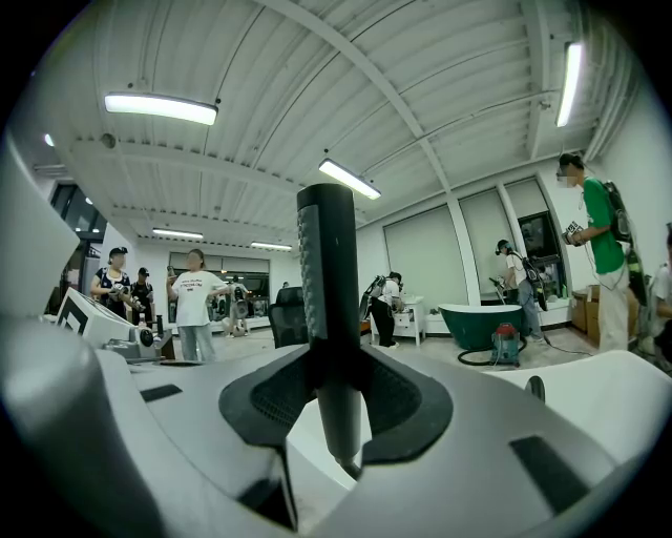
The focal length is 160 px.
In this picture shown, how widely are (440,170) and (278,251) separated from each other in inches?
208.53

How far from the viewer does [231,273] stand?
476.4 cm

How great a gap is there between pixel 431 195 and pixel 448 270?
146.1 centimetres

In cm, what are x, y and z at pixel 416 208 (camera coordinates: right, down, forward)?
(166.0, -124.4, 306.4)

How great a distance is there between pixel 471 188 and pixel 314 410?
372.4 cm

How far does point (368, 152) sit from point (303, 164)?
92.1 centimetres

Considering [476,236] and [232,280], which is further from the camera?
[232,280]

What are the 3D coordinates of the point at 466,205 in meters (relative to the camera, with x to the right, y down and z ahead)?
(2.426, -1.164, 2.400)

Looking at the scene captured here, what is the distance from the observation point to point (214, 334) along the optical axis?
3.910 metres

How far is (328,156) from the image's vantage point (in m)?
1.914

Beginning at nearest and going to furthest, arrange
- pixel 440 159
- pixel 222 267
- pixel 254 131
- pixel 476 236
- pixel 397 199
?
1. pixel 254 131
2. pixel 440 159
3. pixel 476 236
4. pixel 397 199
5. pixel 222 267

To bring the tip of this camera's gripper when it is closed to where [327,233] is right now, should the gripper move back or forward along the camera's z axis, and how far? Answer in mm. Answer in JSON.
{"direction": "back", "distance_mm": 33}

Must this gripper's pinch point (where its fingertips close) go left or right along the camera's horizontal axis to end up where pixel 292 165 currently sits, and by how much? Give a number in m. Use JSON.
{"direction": "left", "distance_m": 0.655}

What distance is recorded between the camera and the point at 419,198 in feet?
9.145

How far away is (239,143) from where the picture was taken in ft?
4.791

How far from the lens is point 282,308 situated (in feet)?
4.479

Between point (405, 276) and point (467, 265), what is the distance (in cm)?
126.5

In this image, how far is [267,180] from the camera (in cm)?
205.2

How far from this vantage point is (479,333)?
164.3 centimetres

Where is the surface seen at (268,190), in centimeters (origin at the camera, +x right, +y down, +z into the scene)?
(-122.4, -133.1, 247.6)

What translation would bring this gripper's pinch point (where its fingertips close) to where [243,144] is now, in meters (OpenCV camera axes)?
(-1.170, -1.567, 1.382)

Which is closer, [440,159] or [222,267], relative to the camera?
[440,159]

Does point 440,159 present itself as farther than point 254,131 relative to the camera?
Yes

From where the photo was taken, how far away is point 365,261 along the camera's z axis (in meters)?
3.919

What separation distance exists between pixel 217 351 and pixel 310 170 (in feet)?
13.035

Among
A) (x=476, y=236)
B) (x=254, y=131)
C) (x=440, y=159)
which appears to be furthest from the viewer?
(x=476, y=236)

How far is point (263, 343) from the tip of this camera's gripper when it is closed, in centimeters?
412.3
